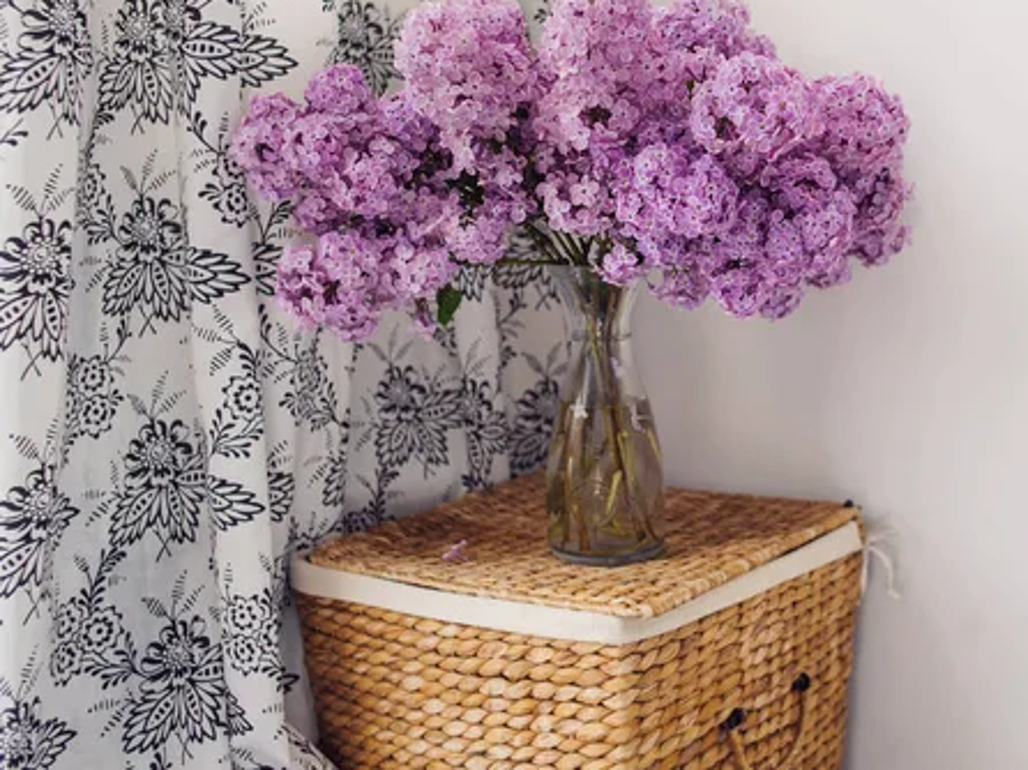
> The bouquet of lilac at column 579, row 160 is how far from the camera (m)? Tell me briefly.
1.73 m, roughly.
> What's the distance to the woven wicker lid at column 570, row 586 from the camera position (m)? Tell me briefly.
Its depth is about 1.78 m.
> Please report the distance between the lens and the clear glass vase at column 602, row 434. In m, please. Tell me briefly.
1.87 m from the camera.
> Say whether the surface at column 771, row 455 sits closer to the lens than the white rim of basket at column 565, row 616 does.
no
